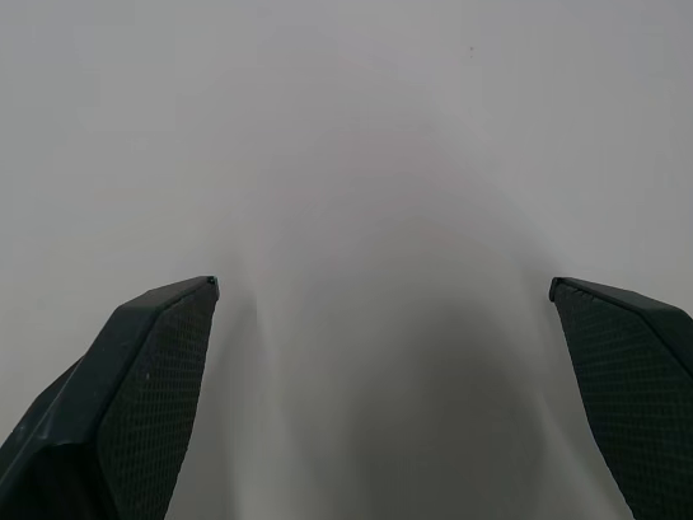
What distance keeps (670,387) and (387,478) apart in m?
0.054

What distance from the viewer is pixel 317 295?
118 mm

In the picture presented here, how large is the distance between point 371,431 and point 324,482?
0.044 feet

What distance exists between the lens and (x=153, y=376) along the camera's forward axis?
6.9cm

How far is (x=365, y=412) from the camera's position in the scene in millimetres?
106

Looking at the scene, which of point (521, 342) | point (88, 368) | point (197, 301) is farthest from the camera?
point (521, 342)

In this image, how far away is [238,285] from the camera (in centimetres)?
12.1

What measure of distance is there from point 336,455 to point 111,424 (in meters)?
0.054

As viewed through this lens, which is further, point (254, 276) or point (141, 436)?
point (254, 276)

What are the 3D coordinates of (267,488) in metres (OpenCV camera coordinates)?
(-0.016, 0.046, 0.100)

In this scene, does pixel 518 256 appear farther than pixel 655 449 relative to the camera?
Yes

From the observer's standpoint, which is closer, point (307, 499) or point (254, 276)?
point (307, 499)

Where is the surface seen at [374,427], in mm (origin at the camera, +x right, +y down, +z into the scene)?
(6, 35, 104)

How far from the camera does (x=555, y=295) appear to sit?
98 mm

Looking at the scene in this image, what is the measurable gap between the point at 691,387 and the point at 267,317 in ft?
0.266

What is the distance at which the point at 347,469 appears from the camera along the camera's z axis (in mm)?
101

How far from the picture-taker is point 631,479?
0.244ft

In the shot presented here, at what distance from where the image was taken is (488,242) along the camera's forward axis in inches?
4.71

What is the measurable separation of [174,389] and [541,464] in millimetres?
68

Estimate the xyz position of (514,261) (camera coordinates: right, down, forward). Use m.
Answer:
(0.038, 0.000, 0.116)

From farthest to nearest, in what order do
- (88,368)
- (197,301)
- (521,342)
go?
(521,342)
(197,301)
(88,368)

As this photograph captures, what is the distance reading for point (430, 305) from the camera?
0.114m
